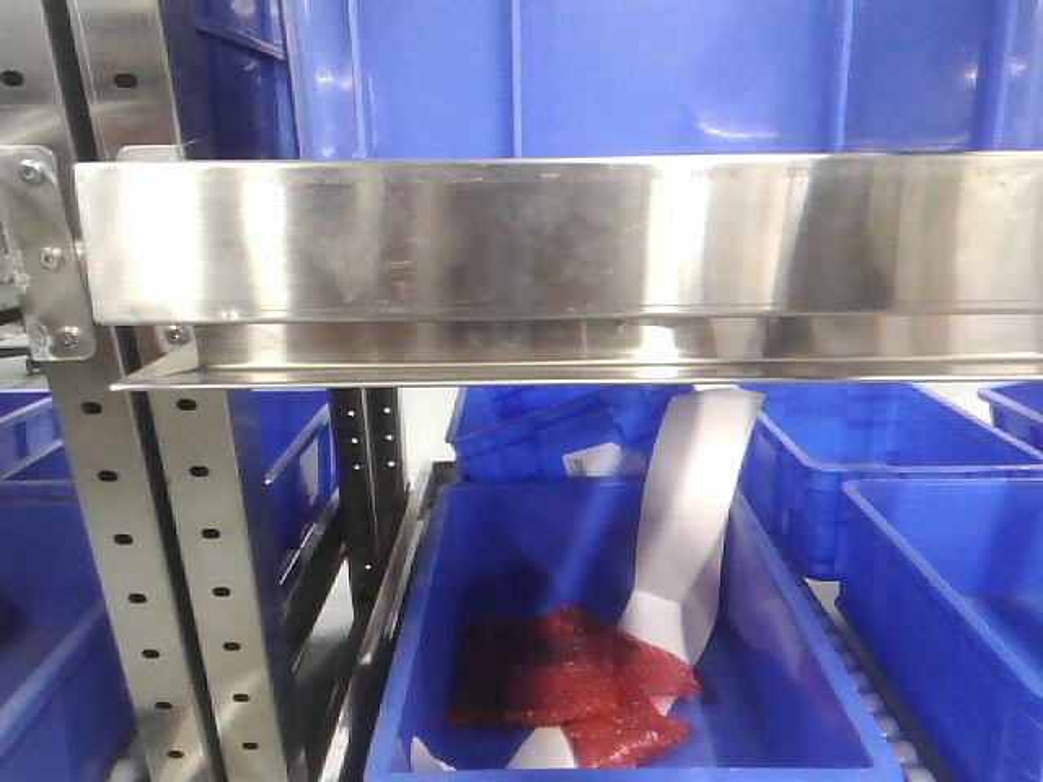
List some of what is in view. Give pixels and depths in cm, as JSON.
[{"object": "blue bin", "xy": [56, 637], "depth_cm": 99.3}, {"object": "steel perforated upright post", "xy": [212, 510], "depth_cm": 55.3}, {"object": "blue bin", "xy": [944, 588], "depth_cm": 76.1}, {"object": "blue bin behind post", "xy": [292, 481], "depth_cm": 111.1}, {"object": "blue bin", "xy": [515, 430], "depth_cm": 100.1}, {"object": "blue bin with red bags", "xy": [462, 554], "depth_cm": 98.3}]
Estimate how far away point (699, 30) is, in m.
0.341
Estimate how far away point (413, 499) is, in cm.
131.9
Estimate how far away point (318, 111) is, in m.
0.348
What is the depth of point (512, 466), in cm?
101.0
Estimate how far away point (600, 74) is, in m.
0.343
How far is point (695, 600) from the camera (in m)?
0.945
